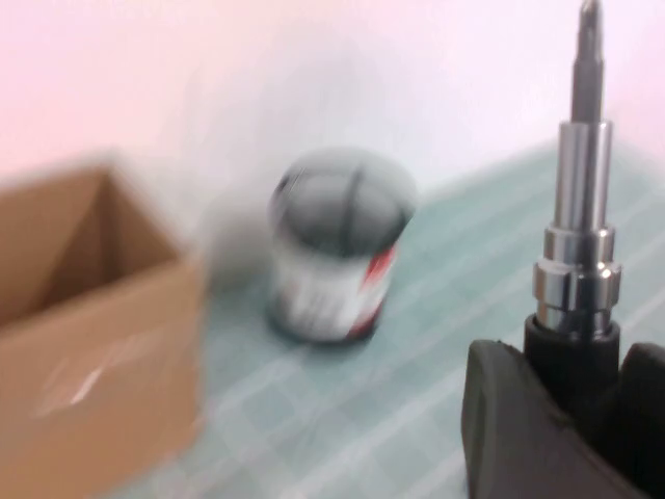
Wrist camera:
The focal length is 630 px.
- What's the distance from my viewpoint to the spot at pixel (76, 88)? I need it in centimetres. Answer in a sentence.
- The spot at pixel (76, 88) has a depth from the camera of 34.4 centimetres.
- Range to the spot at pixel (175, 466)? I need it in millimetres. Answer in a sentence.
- In camera coordinates, the spot at pixel (175, 466) has a depth of 389 millimetres.
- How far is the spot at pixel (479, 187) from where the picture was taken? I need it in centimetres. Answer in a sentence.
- The spot at pixel (479, 187) sits 67.7 centimetres from the camera.
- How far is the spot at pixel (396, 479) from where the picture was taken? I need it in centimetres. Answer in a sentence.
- From where the picture was taken, the spot at pixel (396, 479) is about 39.4 centimetres away.
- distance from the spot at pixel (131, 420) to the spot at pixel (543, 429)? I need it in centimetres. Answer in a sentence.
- The distance separating the spot at pixel (131, 420) and the spot at pixel (543, 429) is roughly 30.8 centimetres.
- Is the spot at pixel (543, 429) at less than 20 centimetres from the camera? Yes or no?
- yes
